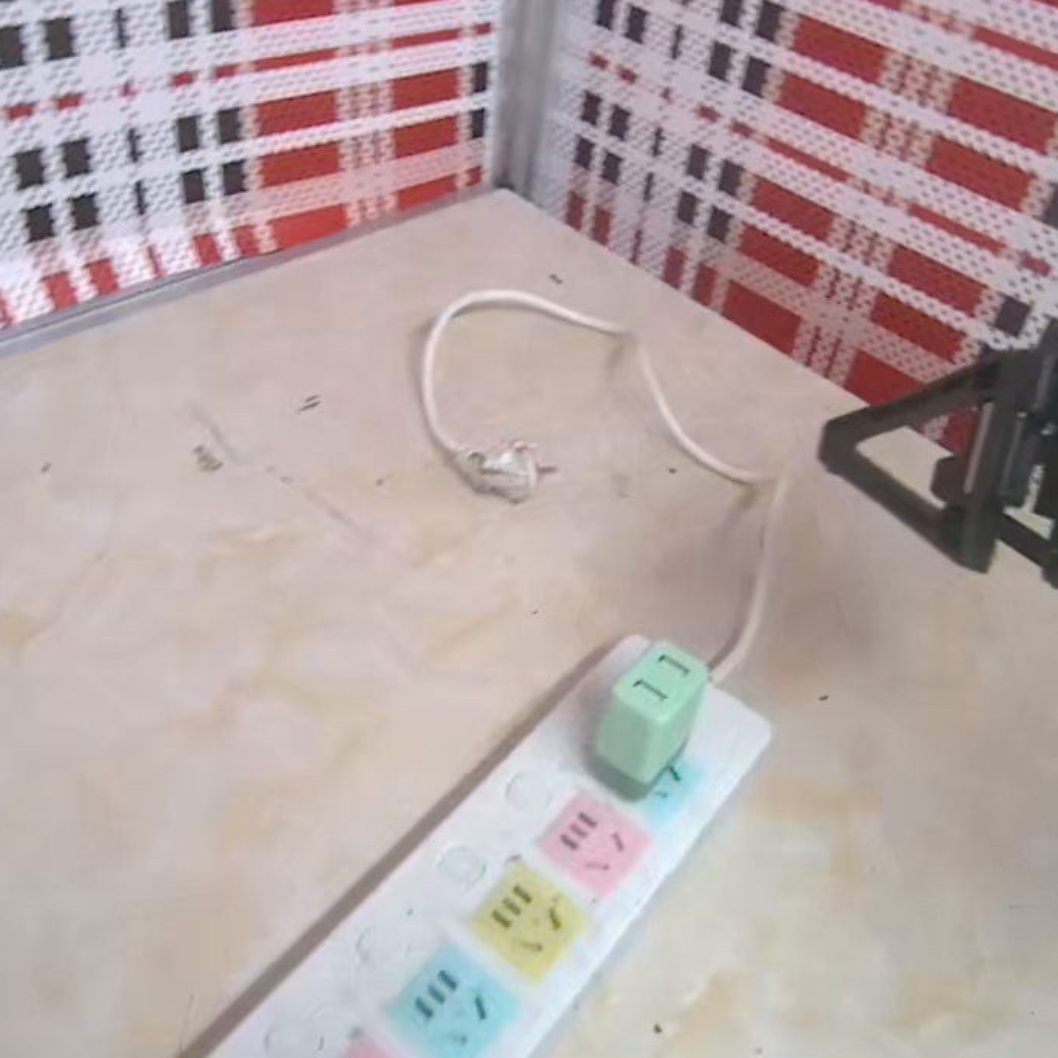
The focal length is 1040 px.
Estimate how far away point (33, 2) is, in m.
0.60
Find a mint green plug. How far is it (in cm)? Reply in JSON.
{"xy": [651, 705], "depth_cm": 38.7}
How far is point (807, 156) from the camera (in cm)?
73.2
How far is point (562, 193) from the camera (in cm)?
90.6
